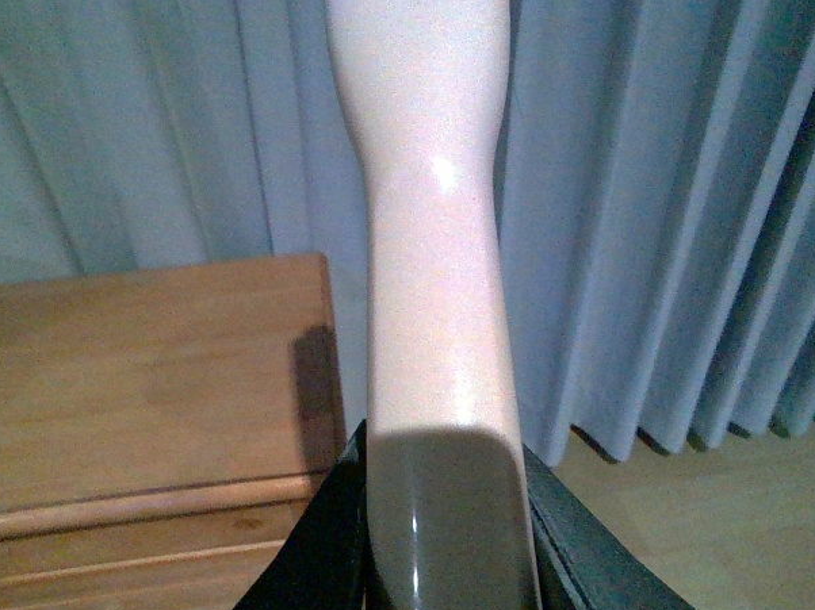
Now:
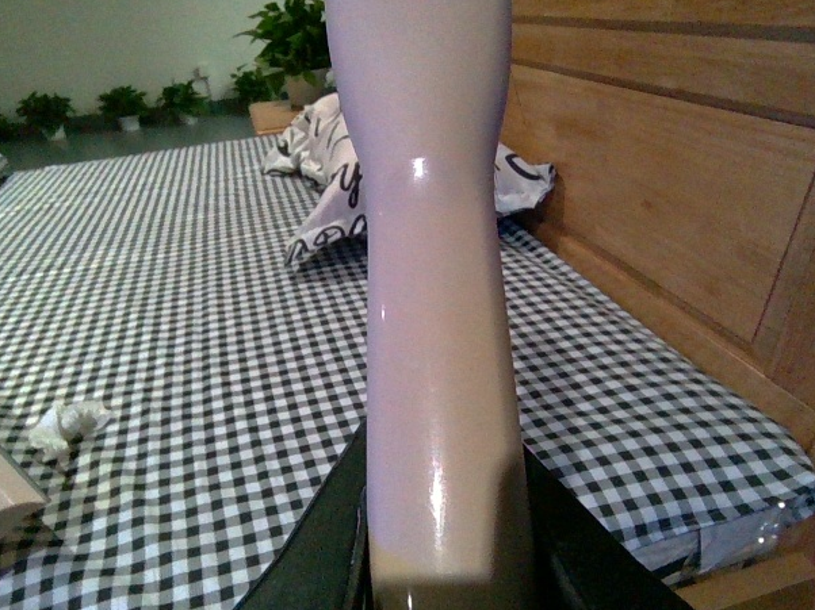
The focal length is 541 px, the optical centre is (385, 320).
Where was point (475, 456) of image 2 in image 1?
moved
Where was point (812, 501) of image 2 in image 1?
out of view
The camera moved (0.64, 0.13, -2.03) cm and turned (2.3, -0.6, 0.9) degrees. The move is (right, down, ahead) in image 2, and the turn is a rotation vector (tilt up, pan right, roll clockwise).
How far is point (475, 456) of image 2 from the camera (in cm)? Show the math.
Match in image 1: it moved, so can't triangulate
Estimated depth ≈ 7.6 cm
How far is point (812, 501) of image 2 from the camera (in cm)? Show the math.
Match in image 1: out of view, so can't triangulate
Estimated depth ≈ 43.6 cm
